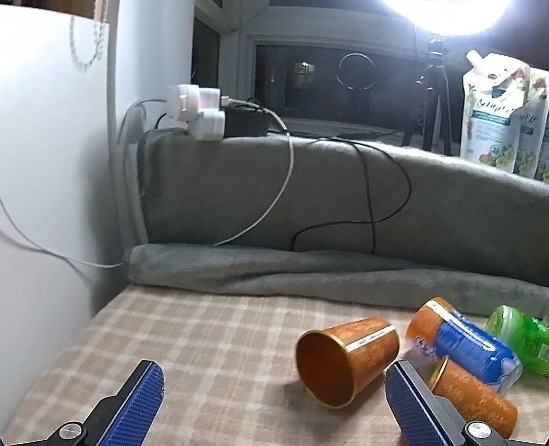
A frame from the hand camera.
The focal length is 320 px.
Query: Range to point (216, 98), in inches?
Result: 16.3
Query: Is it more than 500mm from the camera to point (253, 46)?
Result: Yes.
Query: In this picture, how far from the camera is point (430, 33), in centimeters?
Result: 41.1
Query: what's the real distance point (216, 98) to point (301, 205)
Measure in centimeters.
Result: 18.6
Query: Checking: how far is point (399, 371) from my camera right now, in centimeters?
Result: 9.5
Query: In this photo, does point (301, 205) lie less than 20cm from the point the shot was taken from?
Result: No.
